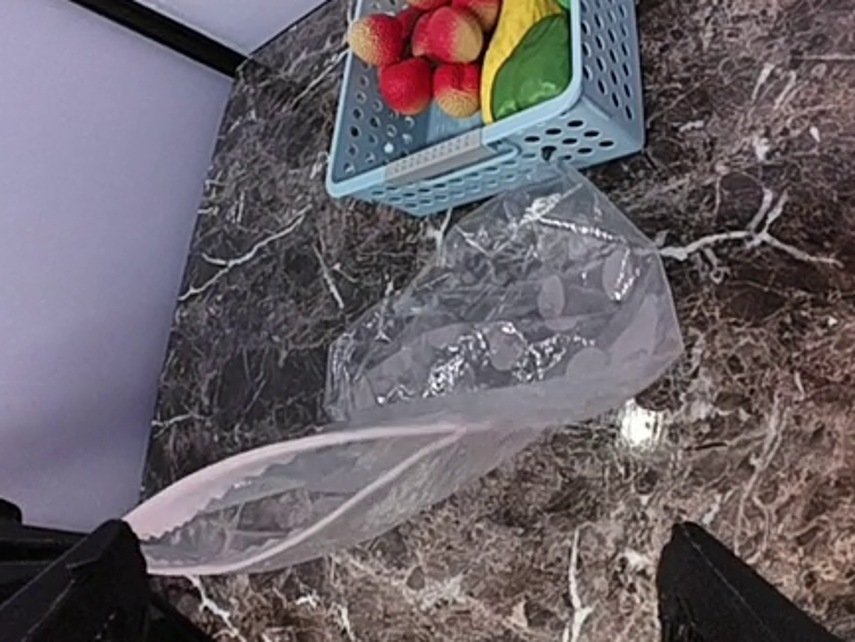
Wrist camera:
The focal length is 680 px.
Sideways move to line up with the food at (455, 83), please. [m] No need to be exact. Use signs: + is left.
-0.03
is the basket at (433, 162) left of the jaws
no
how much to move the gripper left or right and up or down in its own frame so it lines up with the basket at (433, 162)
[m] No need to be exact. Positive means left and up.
-0.02, -0.05
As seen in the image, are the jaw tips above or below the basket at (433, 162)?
below
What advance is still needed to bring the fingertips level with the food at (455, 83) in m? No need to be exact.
0.38
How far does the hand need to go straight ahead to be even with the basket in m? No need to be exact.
0.30
